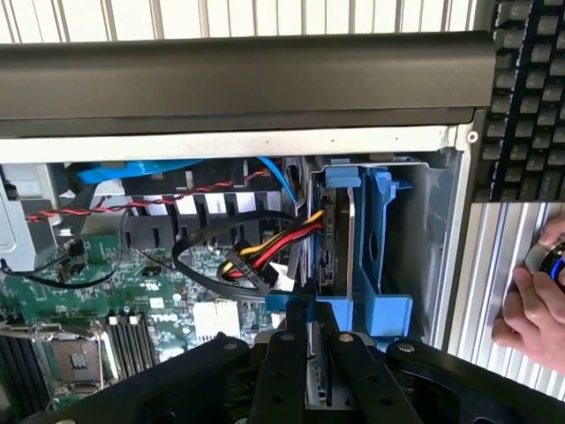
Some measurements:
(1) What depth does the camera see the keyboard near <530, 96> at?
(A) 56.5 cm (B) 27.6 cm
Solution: B
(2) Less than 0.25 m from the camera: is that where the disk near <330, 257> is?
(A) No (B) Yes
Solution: B
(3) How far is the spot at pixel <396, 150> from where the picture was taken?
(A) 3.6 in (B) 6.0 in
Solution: B
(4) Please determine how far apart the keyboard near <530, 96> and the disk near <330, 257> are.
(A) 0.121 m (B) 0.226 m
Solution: B
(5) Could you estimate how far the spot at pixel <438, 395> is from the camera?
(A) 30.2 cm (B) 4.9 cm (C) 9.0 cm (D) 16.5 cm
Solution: C
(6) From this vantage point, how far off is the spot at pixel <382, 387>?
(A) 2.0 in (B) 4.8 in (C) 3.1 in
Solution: C
